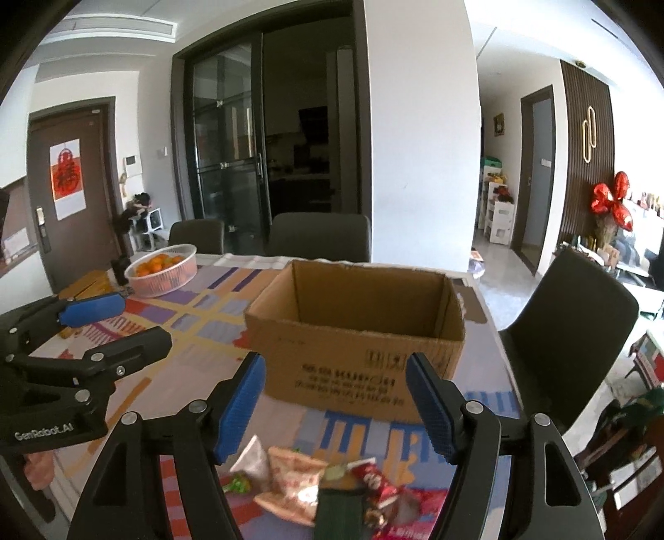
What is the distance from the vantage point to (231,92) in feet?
4.37

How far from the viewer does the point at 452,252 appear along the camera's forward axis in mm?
1389

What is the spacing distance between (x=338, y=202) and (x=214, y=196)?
100.7cm

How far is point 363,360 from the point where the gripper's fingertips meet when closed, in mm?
124

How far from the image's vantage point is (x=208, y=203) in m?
1.84

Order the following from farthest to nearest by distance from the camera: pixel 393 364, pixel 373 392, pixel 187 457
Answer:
pixel 373 392
pixel 393 364
pixel 187 457

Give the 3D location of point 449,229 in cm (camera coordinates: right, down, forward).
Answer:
(64.4, -31.9, 133.2)

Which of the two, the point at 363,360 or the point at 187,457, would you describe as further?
the point at 363,360

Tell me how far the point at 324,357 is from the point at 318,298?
0.15m

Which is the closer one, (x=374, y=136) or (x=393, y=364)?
(x=393, y=364)

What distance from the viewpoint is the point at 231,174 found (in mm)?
1661

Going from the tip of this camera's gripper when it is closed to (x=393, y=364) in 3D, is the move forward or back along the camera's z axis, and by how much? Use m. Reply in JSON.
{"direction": "forward", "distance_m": 0.108}

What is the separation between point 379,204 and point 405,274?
1.13 meters

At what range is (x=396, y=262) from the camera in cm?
151.0

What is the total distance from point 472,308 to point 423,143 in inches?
40.74

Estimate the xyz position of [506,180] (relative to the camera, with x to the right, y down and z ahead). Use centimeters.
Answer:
(249.5, -153.5, 289.5)

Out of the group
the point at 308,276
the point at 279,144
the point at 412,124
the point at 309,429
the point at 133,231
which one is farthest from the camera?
the point at 279,144

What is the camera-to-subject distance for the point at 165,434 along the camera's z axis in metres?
0.06

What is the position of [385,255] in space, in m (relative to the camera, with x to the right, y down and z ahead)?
(0.295, -0.182, 1.505)

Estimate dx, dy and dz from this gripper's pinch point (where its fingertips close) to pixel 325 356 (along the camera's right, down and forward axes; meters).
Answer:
(-0.012, 0.035, 0.127)

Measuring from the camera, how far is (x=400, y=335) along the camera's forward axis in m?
0.39

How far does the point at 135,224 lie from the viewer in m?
1.74

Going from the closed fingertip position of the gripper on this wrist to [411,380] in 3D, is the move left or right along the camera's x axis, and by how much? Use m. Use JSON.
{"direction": "right", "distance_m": 0.032}

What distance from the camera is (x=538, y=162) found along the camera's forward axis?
2239mm

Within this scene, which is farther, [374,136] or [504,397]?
[374,136]

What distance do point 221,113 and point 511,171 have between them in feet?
11.71

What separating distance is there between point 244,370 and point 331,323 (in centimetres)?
32.3
